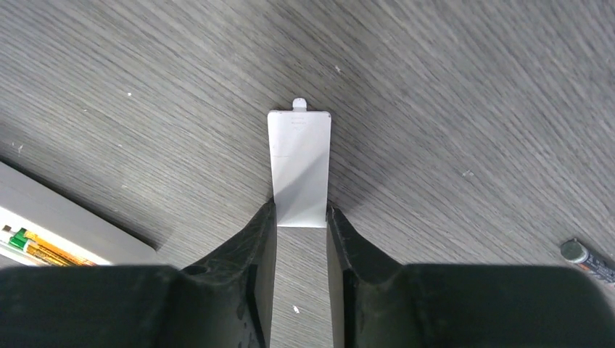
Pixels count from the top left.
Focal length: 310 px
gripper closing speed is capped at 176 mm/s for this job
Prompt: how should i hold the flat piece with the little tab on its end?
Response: gently by its side edges, sparing the tab

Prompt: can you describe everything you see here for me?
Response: a dark two-fingered gripper is at a small white rectangular piece with a little tab on one end, on a grey wood-grain surface. at the lower left, part of a white object shows an open compartment with orange and green inside. a small dark cylindrical thing sits near the right edge.

Prompt: I want to know how far the surface at [495, 139] is from the thin battery cover at [299, 156].
Response: around 0.079 m

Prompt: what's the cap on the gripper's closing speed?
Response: 176 mm/s

Prompt: How far does the thin battery cover at [299, 156] lie from the point of view of this shot?
Response: around 0.130 m

Prompt: Quick one: the surface at [486, 249] or the surface at [495, 139], which is farther out from the camera?
Response: the surface at [486, 249]

Prompt: How far off is the surface at [498, 112] from whoever took this picture?
Response: around 0.117 m

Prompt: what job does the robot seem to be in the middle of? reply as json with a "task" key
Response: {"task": "picking up or placing the small white cover"}

